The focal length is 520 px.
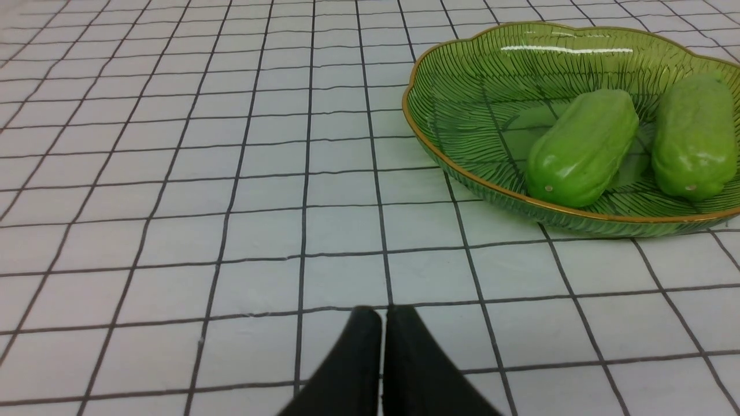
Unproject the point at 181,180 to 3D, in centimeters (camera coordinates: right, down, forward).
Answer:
(-13.1, -2.3, 36.0)

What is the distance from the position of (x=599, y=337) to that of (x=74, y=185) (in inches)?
13.36

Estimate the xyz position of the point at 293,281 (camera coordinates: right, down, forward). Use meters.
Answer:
(-0.043, 0.037, 0.289)

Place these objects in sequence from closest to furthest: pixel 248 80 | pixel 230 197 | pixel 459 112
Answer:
pixel 230 197
pixel 459 112
pixel 248 80

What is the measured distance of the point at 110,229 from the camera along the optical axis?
1.066 ft

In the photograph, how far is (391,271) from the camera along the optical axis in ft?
0.963

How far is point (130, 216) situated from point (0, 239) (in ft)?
0.249

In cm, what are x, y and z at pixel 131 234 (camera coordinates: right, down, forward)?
(-14.7, 1.2, 32.1)

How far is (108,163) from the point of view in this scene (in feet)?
1.236

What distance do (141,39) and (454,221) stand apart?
15.82 inches

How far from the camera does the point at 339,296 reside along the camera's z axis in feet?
0.919

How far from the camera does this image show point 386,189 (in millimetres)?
348

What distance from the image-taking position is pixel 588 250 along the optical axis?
302mm

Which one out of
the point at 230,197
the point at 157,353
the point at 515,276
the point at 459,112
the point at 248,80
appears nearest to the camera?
the point at 157,353

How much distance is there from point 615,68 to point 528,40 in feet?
0.242

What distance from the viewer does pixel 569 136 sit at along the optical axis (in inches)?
12.17

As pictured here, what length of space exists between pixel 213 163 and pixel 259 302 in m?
0.138

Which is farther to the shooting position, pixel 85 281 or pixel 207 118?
pixel 207 118

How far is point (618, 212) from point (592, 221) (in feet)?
0.184

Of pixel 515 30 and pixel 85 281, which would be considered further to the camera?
pixel 515 30

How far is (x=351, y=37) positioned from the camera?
532mm

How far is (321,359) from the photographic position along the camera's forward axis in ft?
0.828

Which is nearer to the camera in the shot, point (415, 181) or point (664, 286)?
point (664, 286)
